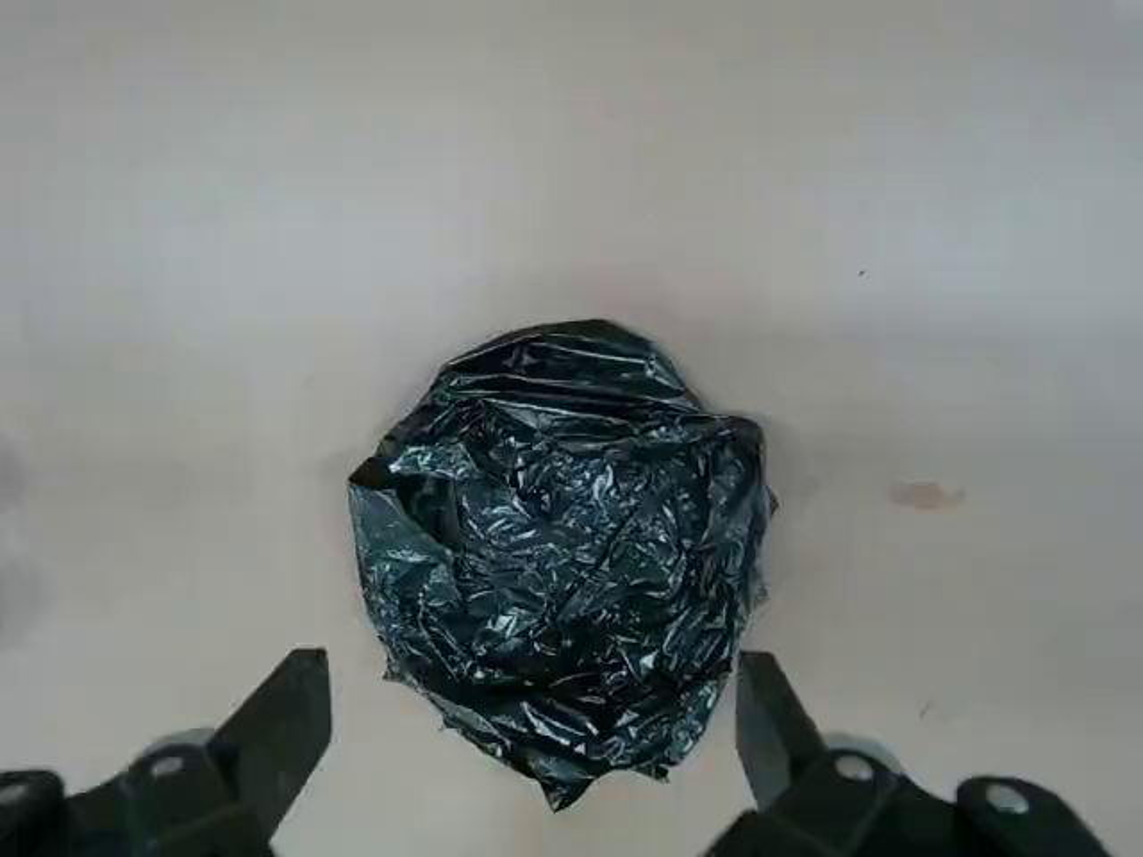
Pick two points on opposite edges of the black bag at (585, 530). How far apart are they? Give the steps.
Real size ≈ 33.4 cm
Opposite edges: (441, 716), (692, 393)
Apparent size = √((692 − 441)² + (716 − 393)²) = 409 px
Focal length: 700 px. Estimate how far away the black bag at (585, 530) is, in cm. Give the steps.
Depth = focal length × real size / apparent size = 700 × 33.4 / 409 = 57.2 cm
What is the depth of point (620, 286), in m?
0.543
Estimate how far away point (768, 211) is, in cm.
53.2
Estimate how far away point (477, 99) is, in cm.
51.3
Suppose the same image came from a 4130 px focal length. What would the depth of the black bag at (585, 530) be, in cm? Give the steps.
Depth = focal length × real size / apparent size = 4130 × 33.4 / 409 = 337.3 cm
